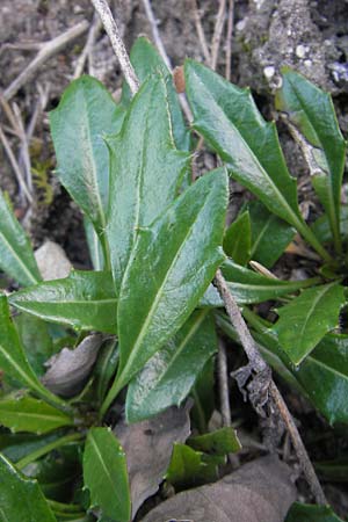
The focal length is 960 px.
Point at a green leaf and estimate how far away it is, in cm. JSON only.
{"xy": [169, 274], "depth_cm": 25.6}
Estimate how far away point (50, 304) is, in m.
0.264
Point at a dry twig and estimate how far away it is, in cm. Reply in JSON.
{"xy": [270, 389], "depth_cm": 26.3}
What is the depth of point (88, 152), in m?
0.308
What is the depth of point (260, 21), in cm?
32.3
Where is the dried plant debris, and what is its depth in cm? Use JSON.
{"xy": [151, 449], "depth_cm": 27.6}
